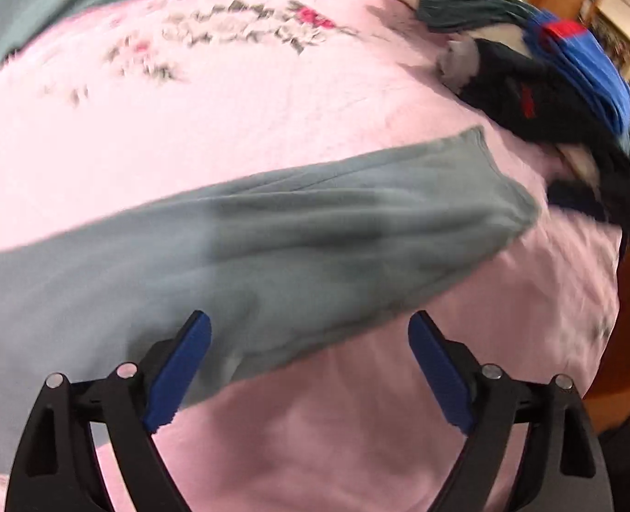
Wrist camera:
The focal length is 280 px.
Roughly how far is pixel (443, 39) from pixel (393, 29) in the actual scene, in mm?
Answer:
about 113 millimetres
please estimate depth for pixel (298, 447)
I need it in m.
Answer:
about 0.121 metres
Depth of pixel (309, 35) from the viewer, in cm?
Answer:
about 28.1 centimetres
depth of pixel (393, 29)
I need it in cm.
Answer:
about 38.9 centimetres
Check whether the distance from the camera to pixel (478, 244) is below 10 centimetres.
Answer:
no
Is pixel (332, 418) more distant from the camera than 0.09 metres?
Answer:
yes
